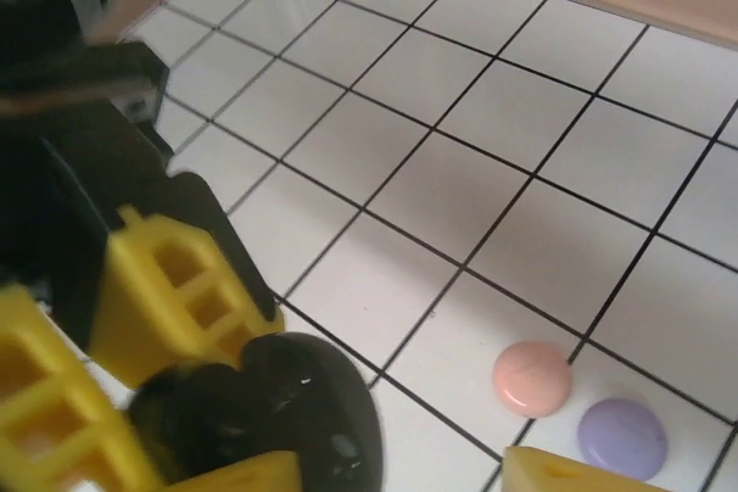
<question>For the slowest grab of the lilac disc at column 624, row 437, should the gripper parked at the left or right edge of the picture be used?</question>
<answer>left</answer>
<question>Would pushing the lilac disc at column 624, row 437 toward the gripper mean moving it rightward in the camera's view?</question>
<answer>no</answer>
